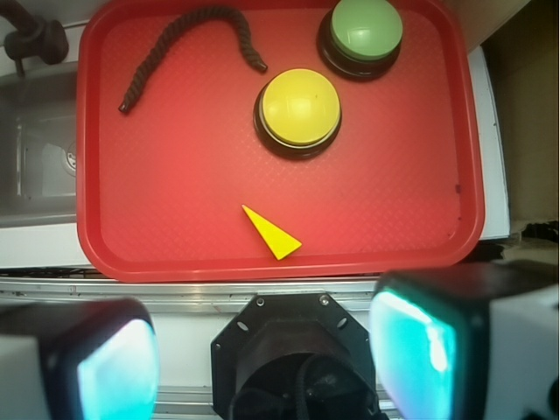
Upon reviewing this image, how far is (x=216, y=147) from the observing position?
1.013 ft

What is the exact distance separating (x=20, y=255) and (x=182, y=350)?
0.732 ft

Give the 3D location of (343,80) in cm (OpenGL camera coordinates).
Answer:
(8.4, 14.5, -30.8)

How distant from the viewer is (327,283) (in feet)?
0.993

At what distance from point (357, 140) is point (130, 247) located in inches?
10.63

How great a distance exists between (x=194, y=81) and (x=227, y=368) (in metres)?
0.304

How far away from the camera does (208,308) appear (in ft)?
1.014

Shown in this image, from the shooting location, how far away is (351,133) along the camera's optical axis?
1.016 ft

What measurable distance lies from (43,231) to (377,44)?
0.417 metres

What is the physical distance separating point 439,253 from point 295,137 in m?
0.197

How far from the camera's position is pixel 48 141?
0.323 meters

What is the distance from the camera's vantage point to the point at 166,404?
30.6 centimetres

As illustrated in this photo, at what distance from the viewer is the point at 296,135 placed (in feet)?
0.916

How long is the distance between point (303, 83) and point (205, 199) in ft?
0.501

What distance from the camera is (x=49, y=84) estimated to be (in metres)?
0.323

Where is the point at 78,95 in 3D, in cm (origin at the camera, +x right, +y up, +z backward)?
(-20.4, 12.8, -29.8)

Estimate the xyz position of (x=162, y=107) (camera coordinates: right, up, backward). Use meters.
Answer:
(-0.113, 0.116, -0.309)

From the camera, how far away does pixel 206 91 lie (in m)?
0.310
